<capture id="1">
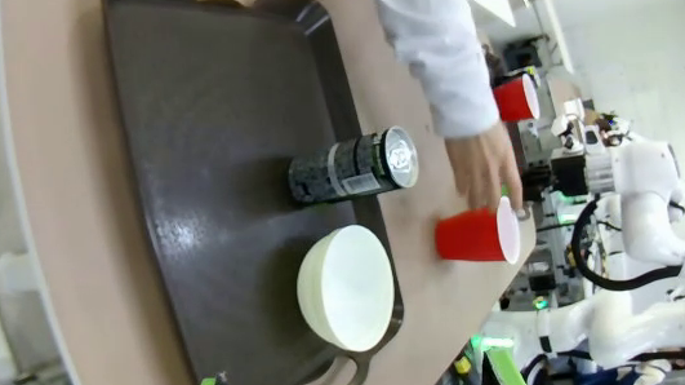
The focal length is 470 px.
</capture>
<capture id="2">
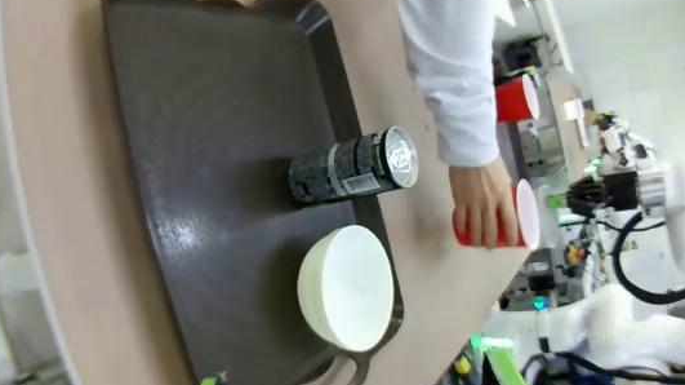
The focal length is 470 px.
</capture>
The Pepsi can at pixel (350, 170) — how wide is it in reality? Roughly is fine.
Roughly 2 in.
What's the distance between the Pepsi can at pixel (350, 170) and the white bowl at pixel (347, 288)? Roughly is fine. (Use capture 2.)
Close to 4 in.
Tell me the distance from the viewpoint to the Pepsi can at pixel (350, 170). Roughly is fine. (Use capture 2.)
The Pepsi can at pixel (350, 170) sits about 15 in away.
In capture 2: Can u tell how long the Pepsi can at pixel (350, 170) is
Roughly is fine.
About 5 in.
